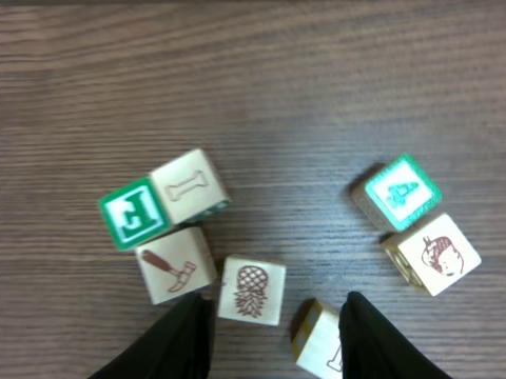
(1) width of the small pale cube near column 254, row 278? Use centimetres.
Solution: 3.0 cm
